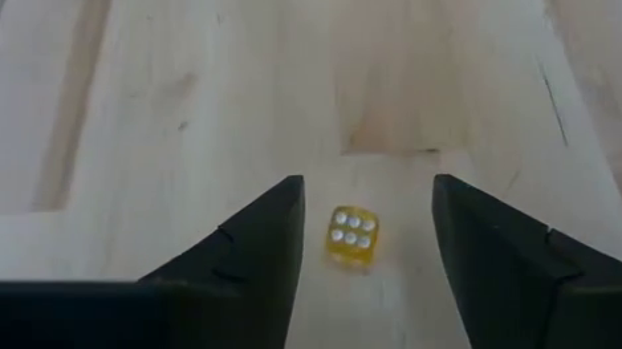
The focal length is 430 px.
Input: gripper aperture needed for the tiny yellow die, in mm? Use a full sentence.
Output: The tiny yellow die is roughly 15mm across.
